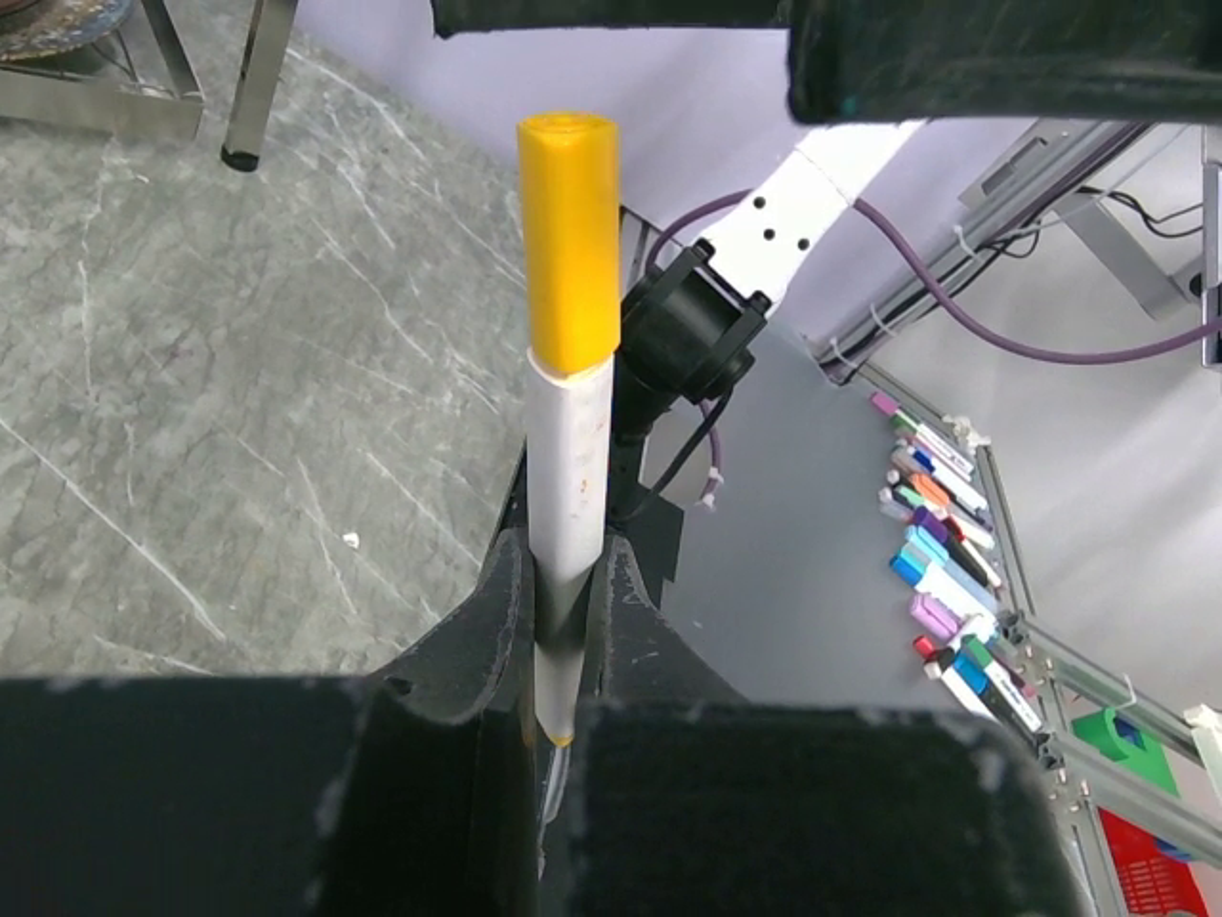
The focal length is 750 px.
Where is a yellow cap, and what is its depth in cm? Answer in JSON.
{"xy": [566, 151], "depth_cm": 8.3}
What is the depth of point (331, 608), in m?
0.370
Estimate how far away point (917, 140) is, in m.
0.681
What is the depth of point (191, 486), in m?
0.364
